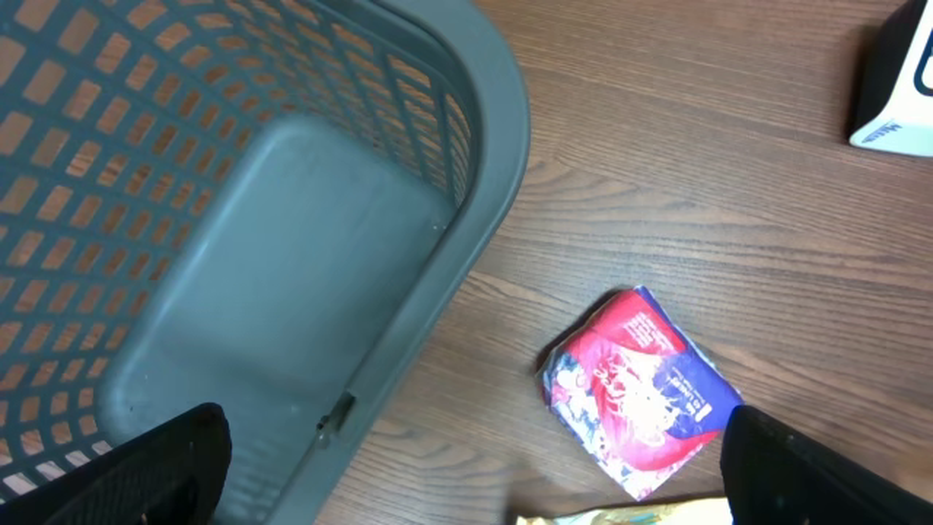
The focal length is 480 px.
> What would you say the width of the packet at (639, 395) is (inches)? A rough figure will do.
I'd say 5 in.
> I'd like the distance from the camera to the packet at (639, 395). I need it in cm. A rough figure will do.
38 cm, roughly.
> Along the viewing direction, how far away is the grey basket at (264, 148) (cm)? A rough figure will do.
46 cm from the camera.
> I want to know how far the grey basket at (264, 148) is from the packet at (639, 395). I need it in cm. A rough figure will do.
Somewhere around 41 cm.
